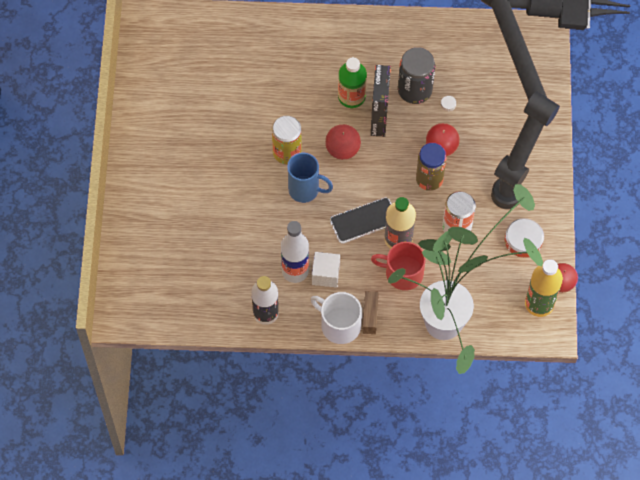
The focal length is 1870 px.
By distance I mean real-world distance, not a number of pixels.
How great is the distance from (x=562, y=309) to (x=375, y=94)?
63.3cm

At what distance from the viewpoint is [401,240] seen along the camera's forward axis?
4.14m

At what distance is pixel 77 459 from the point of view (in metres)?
4.80

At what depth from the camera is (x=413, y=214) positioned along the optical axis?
160.55 inches

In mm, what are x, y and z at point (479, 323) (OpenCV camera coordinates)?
(352, 184, 4121)

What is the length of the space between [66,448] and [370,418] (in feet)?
2.59

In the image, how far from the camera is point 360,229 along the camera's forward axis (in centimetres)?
420.5

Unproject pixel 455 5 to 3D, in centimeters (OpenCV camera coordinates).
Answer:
(38.9, -67.3, 536.2)

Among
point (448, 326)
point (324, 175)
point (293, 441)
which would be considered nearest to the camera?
point (448, 326)

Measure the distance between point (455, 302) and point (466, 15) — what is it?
0.79m

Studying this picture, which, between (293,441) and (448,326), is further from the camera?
(293,441)

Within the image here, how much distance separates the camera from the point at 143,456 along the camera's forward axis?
15.755 ft

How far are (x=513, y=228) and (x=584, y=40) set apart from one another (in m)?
1.30

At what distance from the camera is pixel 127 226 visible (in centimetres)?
421.6

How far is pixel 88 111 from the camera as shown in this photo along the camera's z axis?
521.6cm

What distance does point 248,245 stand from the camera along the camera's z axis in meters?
4.20

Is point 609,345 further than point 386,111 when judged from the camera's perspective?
Yes
